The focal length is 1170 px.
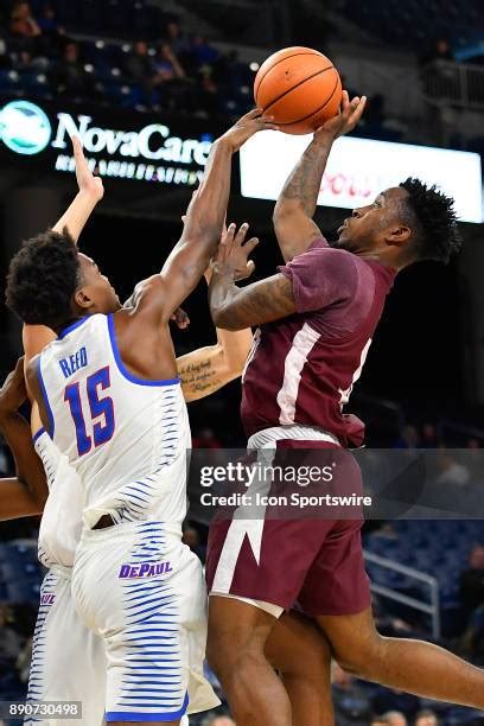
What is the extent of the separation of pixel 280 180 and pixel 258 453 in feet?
31.4

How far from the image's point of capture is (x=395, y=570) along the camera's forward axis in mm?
11430

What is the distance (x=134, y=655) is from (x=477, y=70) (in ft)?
46.9

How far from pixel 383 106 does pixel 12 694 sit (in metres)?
10.1

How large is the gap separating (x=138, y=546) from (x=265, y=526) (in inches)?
17.7

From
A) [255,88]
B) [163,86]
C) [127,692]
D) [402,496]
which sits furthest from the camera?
[163,86]

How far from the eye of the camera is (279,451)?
13.0 ft

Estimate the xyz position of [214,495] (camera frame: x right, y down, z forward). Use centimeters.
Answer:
(-11, 51, 455)

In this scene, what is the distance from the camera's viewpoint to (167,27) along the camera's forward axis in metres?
15.0

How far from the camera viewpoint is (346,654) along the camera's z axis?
409cm

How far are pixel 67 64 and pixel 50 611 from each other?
9751 mm

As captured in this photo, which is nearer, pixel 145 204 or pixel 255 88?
pixel 255 88

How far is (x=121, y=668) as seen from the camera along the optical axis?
358cm

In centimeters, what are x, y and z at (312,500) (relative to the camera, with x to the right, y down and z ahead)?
(24, 46, 394)

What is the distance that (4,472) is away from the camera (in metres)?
10.8

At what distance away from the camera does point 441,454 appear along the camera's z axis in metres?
13.9

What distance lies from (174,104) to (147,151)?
101 centimetres

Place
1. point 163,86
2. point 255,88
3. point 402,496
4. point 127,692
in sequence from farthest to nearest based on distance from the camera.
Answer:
point 163,86 > point 402,496 > point 255,88 > point 127,692

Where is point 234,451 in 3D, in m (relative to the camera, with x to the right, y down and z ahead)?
(-0.04, 0.46, 6.09)

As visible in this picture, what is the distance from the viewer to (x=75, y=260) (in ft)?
12.9

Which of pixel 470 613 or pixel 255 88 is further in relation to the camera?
pixel 470 613

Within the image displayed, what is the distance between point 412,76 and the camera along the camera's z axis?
55.4 feet

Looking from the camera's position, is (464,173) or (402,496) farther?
(464,173)
